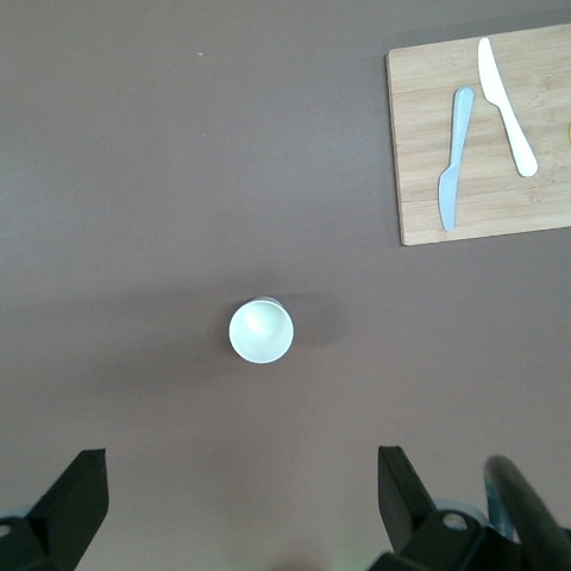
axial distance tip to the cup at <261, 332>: 40 centimeters
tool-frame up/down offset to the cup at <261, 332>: down by 4 centimeters
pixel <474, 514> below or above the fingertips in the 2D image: below
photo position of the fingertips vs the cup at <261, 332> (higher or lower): lower
